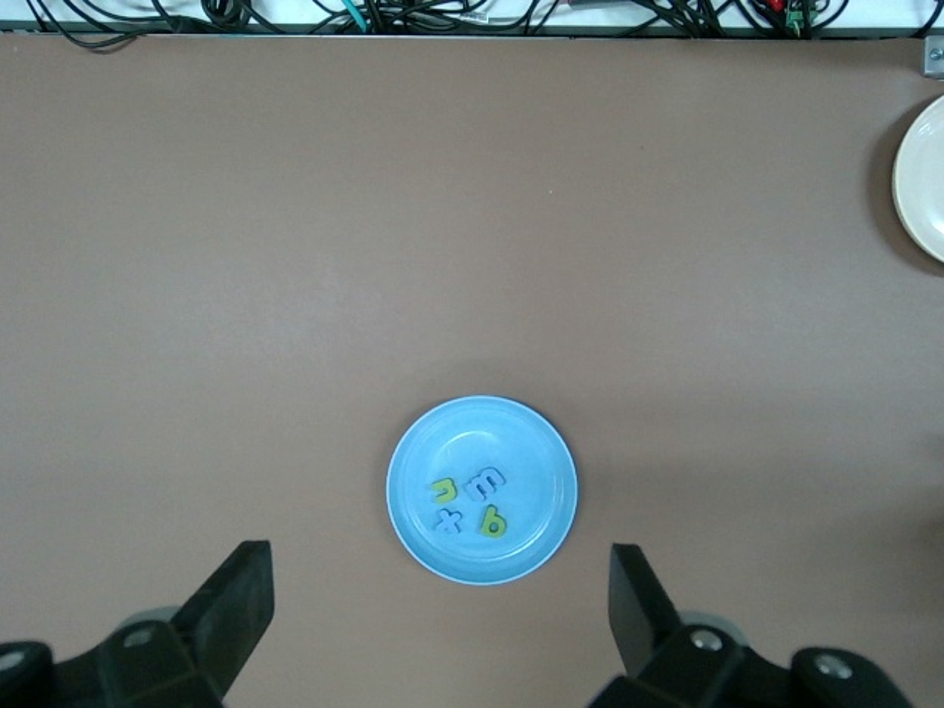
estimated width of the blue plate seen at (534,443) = 20.1 centimeters.
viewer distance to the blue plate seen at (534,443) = 61.5 centimeters.
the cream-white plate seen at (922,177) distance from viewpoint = 60.9 centimeters.
